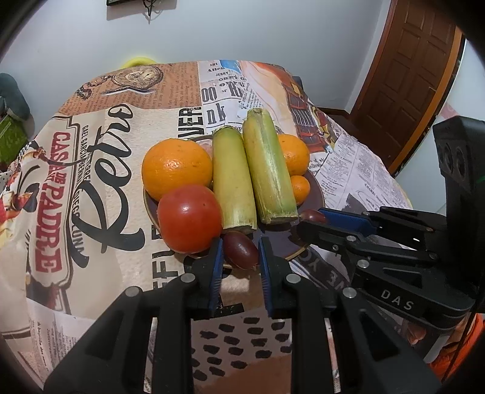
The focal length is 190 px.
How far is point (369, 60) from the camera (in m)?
1.22
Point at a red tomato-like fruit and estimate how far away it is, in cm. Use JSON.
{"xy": [189, 214], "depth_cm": 11.1}
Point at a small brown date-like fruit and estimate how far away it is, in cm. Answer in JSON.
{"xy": [239, 249], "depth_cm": 11.7}
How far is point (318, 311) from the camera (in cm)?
5.5
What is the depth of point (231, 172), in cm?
16.0
